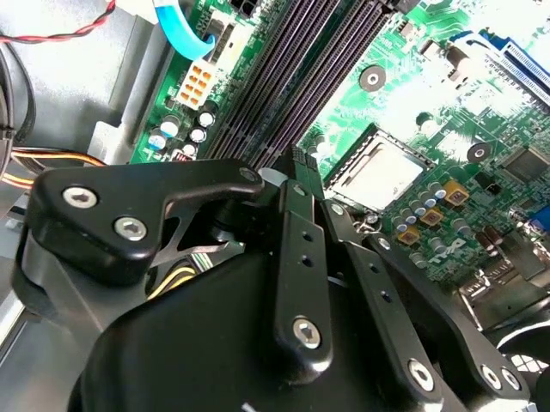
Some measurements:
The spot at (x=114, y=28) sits 5.9 in from the camera.
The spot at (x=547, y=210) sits 7.9 in from the camera.
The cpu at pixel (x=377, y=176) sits 7.0 in from the camera.
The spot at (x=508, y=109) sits 6.4 in from the camera.
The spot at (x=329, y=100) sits 6.0 in from the camera.
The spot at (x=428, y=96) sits 6.2 in from the camera.
